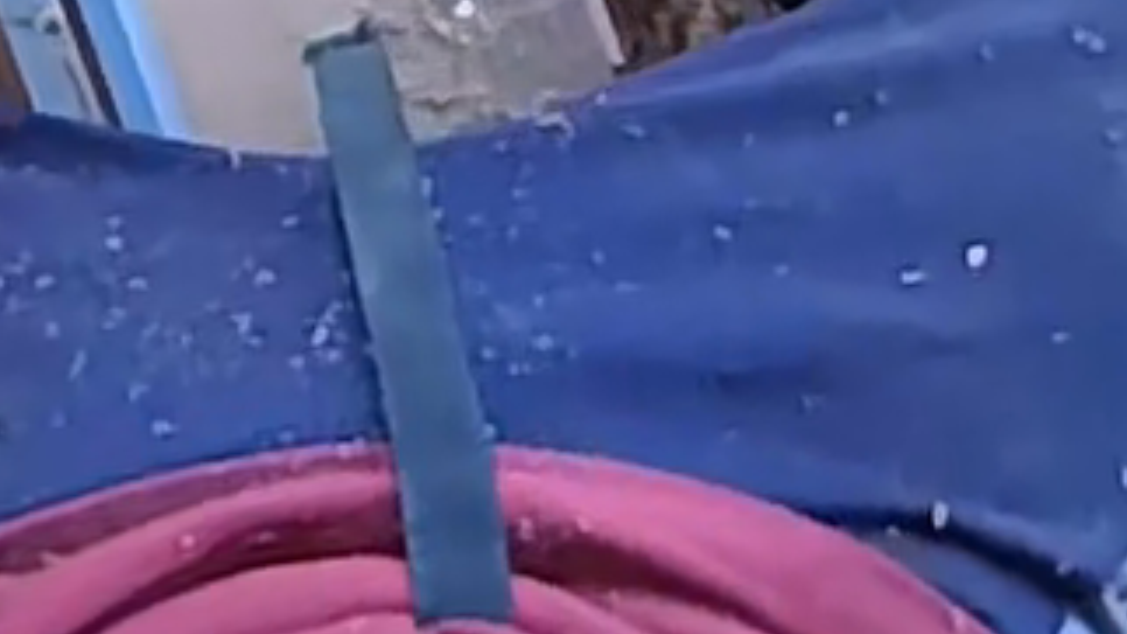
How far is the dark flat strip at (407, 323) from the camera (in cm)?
57.4
